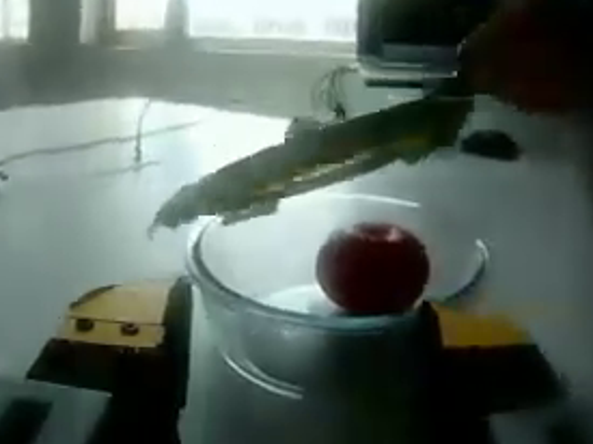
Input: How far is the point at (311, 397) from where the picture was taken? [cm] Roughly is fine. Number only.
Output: 22
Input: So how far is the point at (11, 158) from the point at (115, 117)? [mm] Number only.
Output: 412
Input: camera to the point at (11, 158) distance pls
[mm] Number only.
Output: 574
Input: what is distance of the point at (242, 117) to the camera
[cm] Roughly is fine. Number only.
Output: 106
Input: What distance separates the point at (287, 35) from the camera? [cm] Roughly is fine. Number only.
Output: 154
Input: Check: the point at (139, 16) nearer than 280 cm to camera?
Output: Yes.
